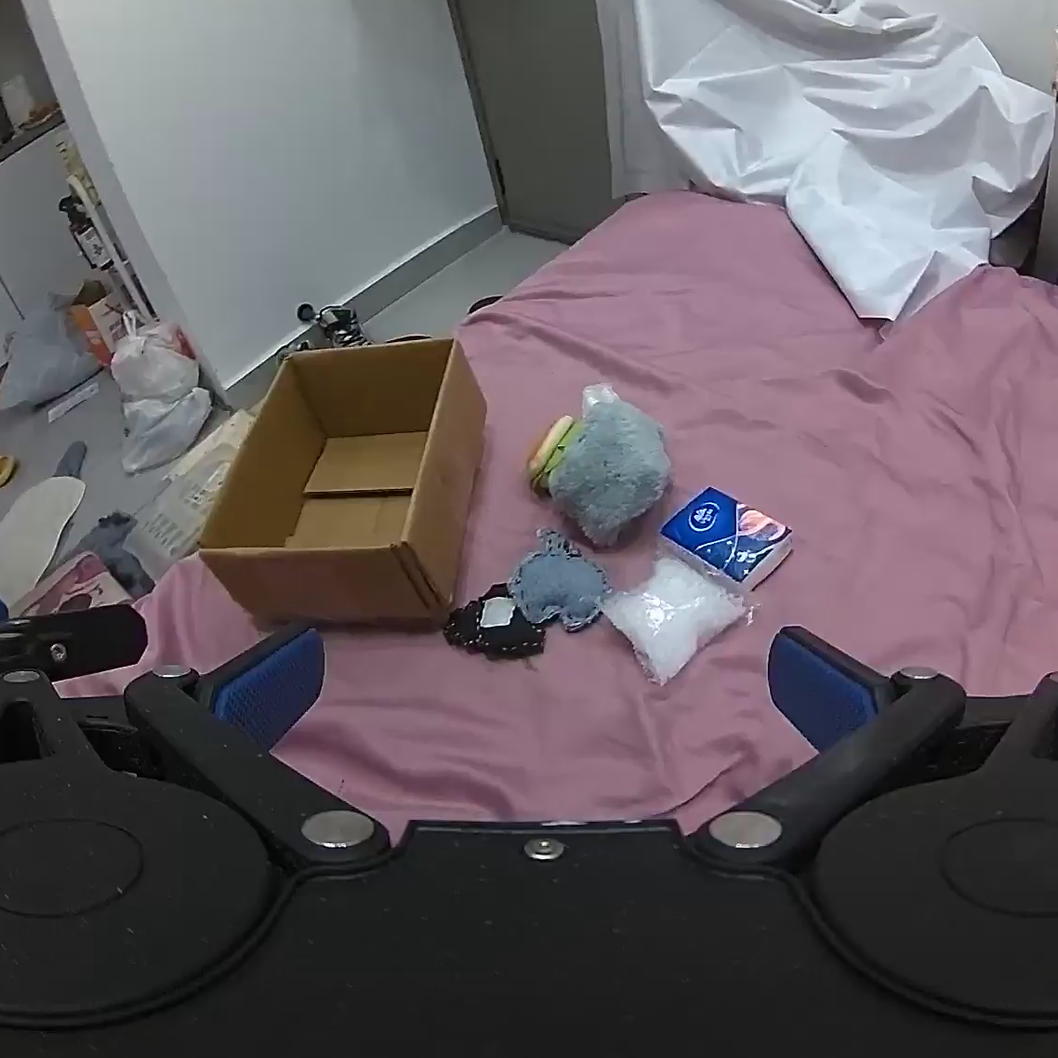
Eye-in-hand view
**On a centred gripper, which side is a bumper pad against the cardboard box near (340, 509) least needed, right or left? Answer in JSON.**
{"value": "right"}

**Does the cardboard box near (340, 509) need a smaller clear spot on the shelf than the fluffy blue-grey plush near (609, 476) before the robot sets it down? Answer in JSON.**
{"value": "no"}

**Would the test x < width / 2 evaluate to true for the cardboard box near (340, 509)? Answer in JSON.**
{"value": "yes"}

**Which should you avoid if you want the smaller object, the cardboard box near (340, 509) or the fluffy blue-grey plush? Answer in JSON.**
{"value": "the cardboard box"}

